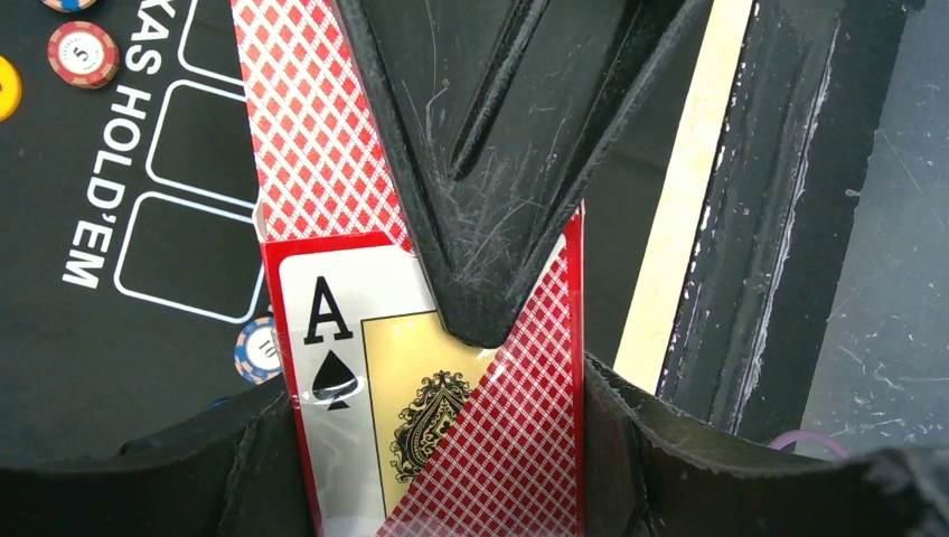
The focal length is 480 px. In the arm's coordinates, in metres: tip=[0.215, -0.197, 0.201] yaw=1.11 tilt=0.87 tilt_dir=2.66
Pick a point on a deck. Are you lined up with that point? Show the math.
Deck: pixel (370, 370)
Spot straight below the gripper: (456, 351)
Gap right in the picture ≈ -0.017 m
Gap up in the picture ≈ 0.003 m
Picture right, in the arm's axes = (cos(yaw), sin(yaw)) = (cos(1.11), sin(1.11)) = (0.445, 0.896)
Picture up, in the arm's axes = (-sin(yaw), cos(yaw)) = (-0.896, 0.445)
Move = gap right × picture right + gap up × picture up = -0.017 × (0.445, 0.896) + 0.003 × (-0.896, 0.445) = (-0.010, -0.014) m
Target = tip + move = (0.215, -0.197) + (-0.010, -0.014) = (0.205, -0.211) m
Length of the move = √((-0.010)² + (-0.014)²) = 0.017 m
Lined up (within 0.02 m)? 0.017 < 0.02, so yes
